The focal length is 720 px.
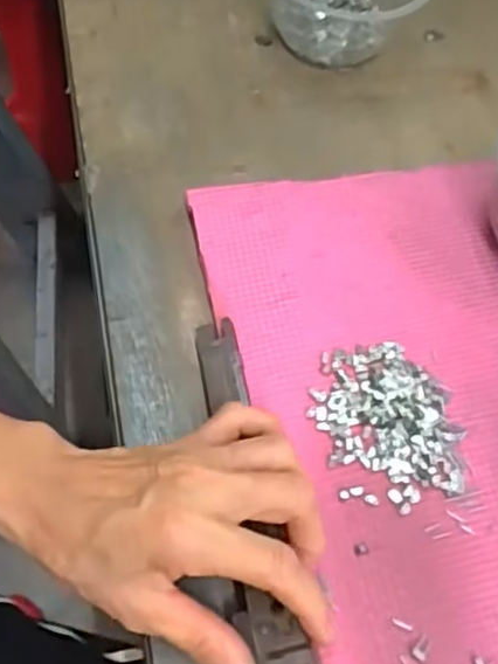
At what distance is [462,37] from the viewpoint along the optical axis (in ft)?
1.689

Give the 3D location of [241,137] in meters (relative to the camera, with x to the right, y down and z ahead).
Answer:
(-0.005, -0.125, 0.455)

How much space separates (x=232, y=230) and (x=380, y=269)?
0.087 meters

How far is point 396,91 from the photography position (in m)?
0.483

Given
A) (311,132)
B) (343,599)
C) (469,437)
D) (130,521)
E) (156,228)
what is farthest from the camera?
(311,132)

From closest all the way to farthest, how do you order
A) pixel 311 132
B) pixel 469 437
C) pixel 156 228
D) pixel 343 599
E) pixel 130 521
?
pixel 130 521
pixel 343 599
pixel 469 437
pixel 156 228
pixel 311 132

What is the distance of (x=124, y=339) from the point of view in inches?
15.21

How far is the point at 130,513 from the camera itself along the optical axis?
29.4cm

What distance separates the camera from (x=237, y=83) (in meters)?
0.477

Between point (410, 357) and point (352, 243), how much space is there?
7.3cm

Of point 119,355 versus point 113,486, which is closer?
point 113,486

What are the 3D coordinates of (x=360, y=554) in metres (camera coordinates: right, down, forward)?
(0.050, 0.101, 0.345)

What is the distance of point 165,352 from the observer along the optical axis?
1.269 feet

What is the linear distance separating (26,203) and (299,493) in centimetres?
77.9

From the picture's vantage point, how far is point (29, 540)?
30.5 cm

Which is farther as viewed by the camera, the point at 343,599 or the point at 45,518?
the point at 343,599

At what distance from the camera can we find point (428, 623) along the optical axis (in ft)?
1.109

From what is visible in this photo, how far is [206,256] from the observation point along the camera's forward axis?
0.398m

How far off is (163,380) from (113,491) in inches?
3.39

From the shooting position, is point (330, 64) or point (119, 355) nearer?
point (119, 355)

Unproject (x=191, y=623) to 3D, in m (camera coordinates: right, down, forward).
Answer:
(-0.024, 0.118, 0.305)

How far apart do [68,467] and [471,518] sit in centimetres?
19.1
